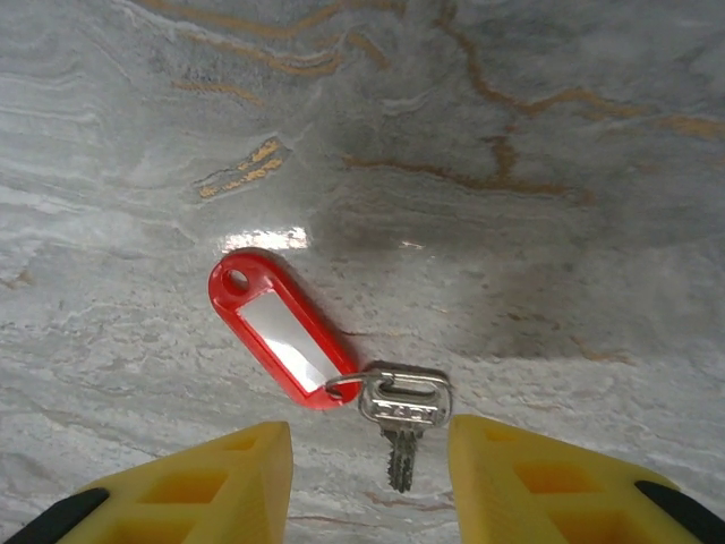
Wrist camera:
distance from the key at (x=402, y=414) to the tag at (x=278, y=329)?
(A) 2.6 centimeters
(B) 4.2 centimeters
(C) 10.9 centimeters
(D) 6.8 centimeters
B
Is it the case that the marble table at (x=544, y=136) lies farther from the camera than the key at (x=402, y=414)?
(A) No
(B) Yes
A
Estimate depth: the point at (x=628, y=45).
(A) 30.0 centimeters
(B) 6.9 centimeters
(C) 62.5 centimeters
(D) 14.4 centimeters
B
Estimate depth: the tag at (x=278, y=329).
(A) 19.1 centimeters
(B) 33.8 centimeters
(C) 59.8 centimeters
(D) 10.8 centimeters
D
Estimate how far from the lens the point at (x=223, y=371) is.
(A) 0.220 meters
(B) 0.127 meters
B
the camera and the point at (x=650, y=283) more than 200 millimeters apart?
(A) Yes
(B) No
B
